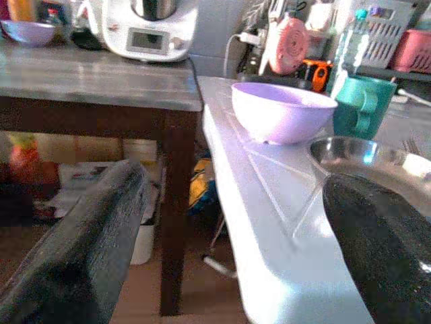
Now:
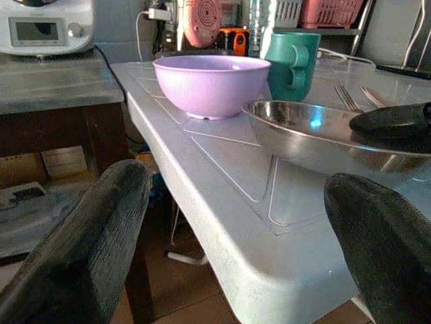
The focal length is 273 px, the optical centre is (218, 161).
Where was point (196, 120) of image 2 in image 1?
[257, 141]
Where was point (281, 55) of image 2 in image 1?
[351, 97]
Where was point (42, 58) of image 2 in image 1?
[144, 62]
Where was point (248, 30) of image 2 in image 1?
[332, 65]
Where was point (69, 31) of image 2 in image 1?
[171, 43]
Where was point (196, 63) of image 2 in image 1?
[269, 93]
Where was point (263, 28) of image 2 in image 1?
[347, 65]
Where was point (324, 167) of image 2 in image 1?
hidden
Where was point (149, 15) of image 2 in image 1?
[241, 38]
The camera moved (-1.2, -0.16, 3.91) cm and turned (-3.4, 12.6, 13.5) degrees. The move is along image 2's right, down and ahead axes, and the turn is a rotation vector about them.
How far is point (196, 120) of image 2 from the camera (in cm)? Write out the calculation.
Same point in image 1: (257, 141)
Lens distortion: small
With the camera's turn undone = (257, 141) rotated by (3.4, -12.6, -13.5) degrees = (190, 123)
Disparity in x = 190 - 196 = -6 px, too small to triangulate
Estimated depth ~ 32.4 cm
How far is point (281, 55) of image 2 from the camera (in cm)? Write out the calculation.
Same point in image 1: (351, 97)
Lens distortion: small
With the camera's turn undone = (351, 97) rotated by (3.4, -12.6, -13.5) degrees = (266, 64)
Disparity in x = 266 - 281 = -15 px
Pixels from centre = 266 - 218 = 48 px
Depth = (focal length * move right - pixels from centre * move ahead) / disparity = (273 * (-1.2) - 48 * 3.91) / (-15) = (-327.6 - 187.68) / (-15) = -515.28 / (-15) = 34.4 cm
